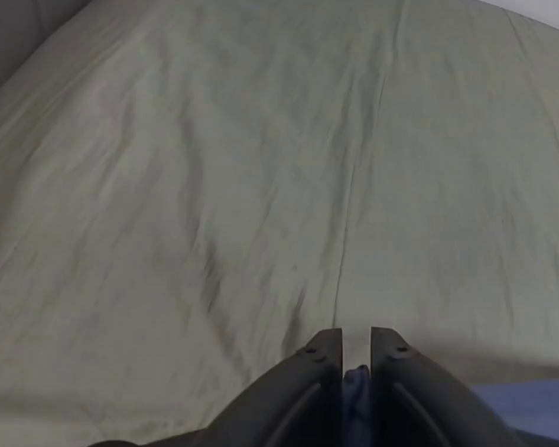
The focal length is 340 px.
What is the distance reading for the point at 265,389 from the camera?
8.0 cm

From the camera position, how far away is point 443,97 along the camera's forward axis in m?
0.381

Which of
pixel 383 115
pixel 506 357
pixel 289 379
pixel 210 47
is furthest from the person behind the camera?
pixel 210 47

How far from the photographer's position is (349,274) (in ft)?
0.859

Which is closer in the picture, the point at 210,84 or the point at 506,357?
the point at 506,357

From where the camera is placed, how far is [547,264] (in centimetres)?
25.8

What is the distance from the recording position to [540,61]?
1.560 ft

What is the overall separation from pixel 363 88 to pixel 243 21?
237 millimetres

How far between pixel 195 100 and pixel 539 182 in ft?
1.365

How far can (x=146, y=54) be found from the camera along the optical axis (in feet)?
1.365

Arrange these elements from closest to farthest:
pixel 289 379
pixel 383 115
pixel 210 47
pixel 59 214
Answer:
pixel 289 379 → pixel 59 214 → pixel 383 115 → pixel 210 47

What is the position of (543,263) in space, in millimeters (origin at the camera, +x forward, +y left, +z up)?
(259, -256, -46)

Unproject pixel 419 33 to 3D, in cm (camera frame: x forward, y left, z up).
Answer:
(47.1, -22.5, 32.4)

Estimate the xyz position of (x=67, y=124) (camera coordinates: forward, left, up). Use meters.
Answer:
(0.348, 0.260, 0.109)

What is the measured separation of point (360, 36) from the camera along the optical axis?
44.9cm

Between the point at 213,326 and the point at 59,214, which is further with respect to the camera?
the point at 59,214

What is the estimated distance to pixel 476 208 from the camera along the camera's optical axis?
11.52 inches

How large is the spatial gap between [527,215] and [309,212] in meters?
0.234

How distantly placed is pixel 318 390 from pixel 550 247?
32.5cm

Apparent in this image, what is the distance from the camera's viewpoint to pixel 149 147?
326 millimetres

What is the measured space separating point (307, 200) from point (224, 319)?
124 mm

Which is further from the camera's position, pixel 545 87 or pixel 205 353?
pixel 545 87

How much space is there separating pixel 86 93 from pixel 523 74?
0.682 meters
